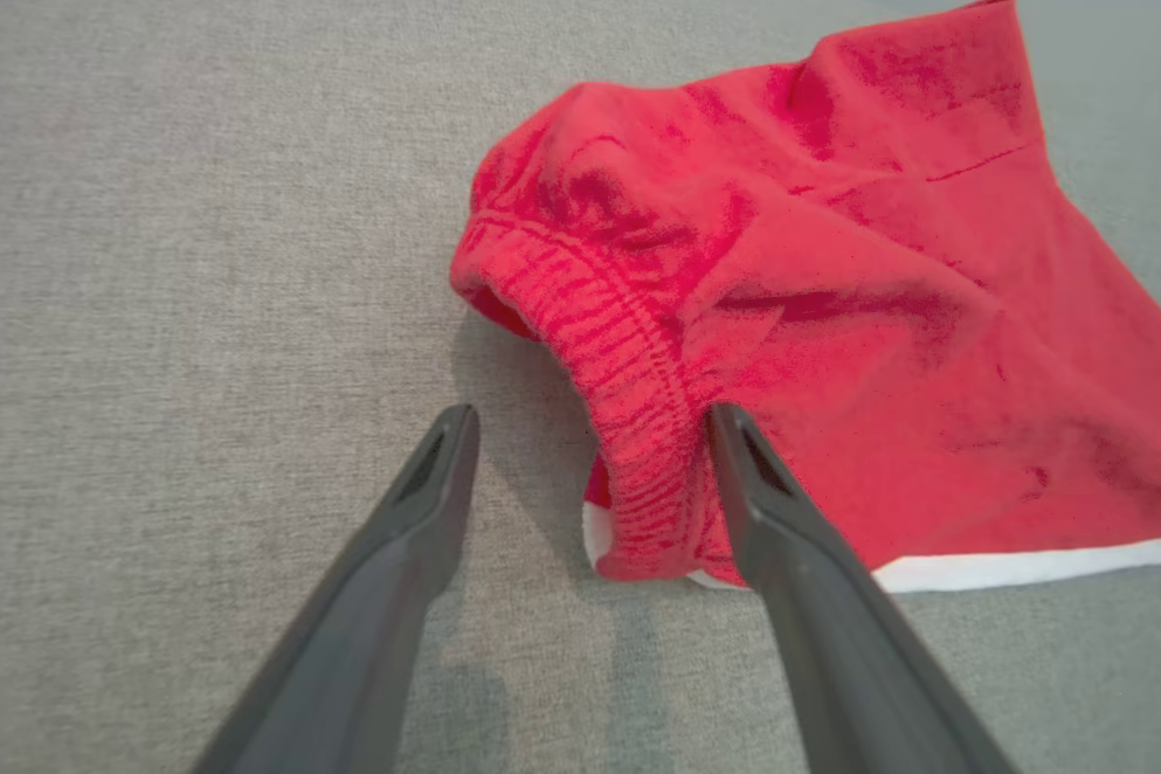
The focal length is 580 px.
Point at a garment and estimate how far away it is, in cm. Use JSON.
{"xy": [854, 317], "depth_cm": 13.5}
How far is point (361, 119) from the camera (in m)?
0.194
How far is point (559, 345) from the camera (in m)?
0.102
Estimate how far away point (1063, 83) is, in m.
0.404
